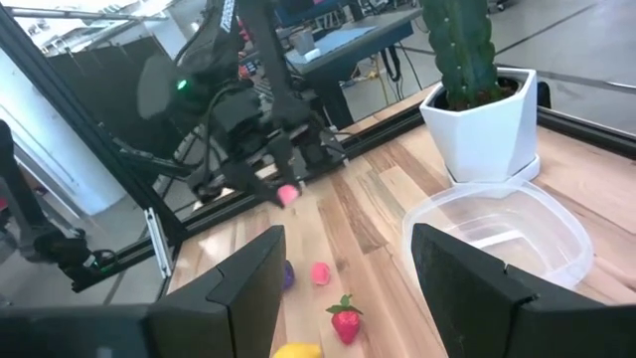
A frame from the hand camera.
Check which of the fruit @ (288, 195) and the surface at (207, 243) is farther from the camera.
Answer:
surface at (207, 243)
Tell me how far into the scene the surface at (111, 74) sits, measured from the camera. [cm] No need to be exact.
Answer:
359
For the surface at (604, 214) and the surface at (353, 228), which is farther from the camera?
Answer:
surface at (353, 228)
